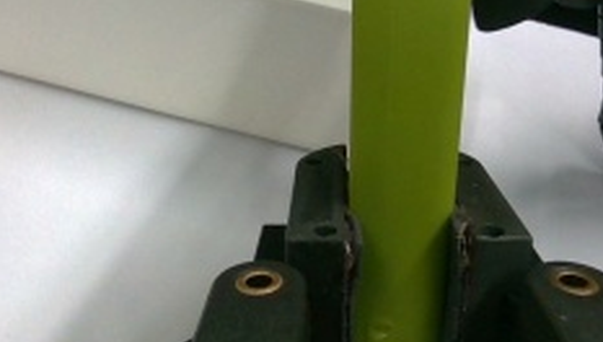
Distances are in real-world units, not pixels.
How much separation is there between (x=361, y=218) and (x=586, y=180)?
285mm

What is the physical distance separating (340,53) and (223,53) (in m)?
0.061

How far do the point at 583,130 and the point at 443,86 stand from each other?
32.3cm

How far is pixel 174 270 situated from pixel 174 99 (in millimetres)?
106

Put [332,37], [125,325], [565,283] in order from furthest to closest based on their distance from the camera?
[332,37], [125,325], [565,283]

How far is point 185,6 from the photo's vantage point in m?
0.273

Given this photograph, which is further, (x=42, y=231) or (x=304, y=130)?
(x=304, y=130)

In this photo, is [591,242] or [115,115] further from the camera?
[115,115]

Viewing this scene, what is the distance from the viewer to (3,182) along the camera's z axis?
0.942ft

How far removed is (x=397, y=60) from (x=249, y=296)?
0.121 ft

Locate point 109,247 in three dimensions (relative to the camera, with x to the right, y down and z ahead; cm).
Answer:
(-8.8, 3.5, 26.3)

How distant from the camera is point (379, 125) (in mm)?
80

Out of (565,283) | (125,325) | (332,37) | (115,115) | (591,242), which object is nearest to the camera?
(565,283)

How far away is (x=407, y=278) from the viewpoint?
0.278ft

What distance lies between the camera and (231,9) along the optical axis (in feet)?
0.873

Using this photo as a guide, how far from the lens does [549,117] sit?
364 mm

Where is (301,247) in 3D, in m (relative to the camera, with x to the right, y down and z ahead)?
(0.000, 0.011, 0.078)

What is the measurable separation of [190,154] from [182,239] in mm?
60

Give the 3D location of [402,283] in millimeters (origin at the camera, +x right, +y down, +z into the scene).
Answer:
(16, 17, 85)

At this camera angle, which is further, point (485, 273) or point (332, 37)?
point (332, 37)

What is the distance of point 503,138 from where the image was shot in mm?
343

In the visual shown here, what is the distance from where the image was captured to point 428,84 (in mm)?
77

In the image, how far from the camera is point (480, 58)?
1.347 feet
